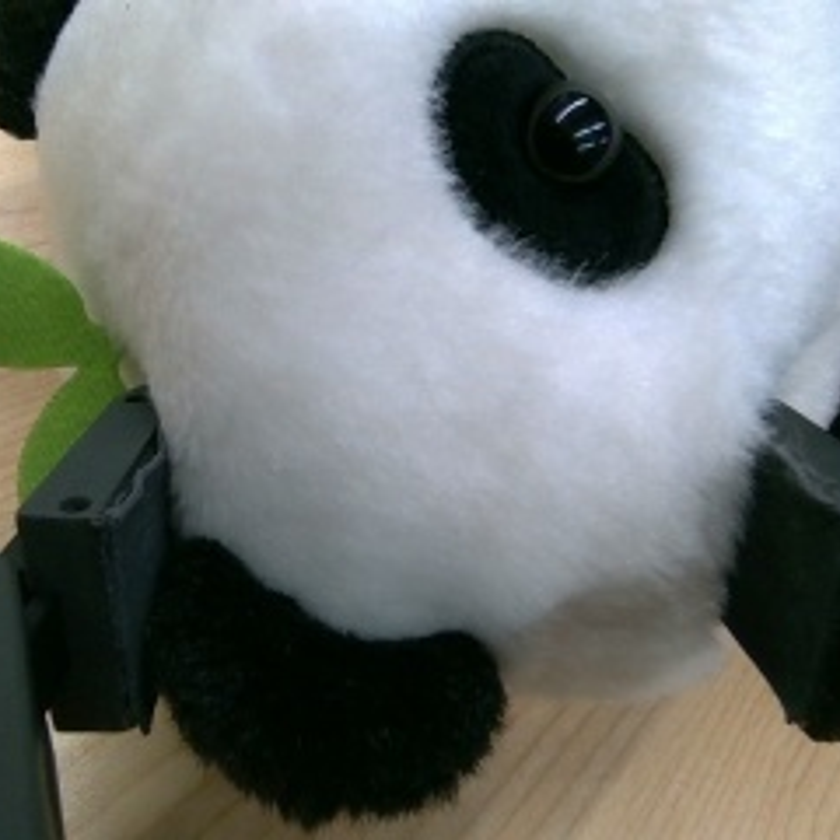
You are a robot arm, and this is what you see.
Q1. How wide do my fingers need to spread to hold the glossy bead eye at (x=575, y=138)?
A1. approximately 1.0 cm

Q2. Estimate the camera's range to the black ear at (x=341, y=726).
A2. approximately 8.6 cm

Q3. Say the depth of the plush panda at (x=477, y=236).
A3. approximately 8.4 cm

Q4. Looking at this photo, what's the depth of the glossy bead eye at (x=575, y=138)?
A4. approximately 8.7 cm

